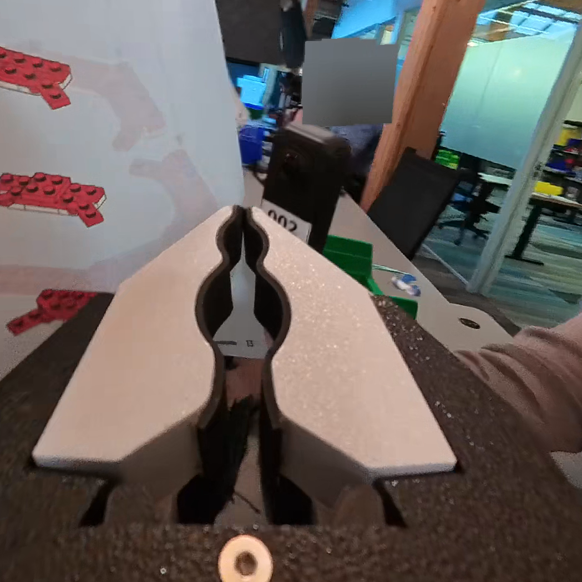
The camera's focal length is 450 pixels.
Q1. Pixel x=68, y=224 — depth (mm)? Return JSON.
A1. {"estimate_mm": 118}

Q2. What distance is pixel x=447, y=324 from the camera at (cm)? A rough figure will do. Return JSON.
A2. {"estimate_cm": 79}

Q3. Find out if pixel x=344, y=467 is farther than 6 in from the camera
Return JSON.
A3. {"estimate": false}

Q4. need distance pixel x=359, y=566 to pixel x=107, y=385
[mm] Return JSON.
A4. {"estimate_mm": 46}

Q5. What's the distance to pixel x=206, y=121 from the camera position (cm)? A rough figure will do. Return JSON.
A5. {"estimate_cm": 13}

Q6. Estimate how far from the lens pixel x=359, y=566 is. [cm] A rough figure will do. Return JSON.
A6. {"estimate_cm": 5}

